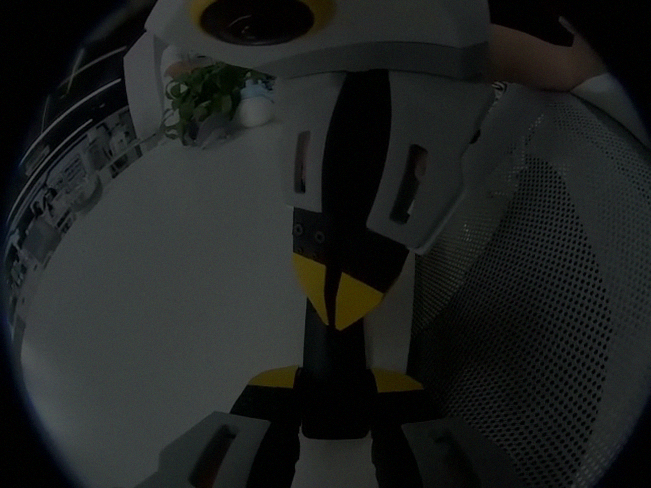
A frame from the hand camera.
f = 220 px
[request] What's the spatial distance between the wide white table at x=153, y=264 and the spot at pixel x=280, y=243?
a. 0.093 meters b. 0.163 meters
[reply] b
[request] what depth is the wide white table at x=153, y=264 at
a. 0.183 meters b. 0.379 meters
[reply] a
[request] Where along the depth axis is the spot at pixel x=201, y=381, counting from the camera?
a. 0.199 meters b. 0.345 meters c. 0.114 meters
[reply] c
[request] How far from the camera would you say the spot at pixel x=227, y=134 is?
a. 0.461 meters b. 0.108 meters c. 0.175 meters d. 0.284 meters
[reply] a
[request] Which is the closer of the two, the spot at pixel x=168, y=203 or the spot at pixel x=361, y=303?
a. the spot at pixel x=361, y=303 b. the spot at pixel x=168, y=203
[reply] a
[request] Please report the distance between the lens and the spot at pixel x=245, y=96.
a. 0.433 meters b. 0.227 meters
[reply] a
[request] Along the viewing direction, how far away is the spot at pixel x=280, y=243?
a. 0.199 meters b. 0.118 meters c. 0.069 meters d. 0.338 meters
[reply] a
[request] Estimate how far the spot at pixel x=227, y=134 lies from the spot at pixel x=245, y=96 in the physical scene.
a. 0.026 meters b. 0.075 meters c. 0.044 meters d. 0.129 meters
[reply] d
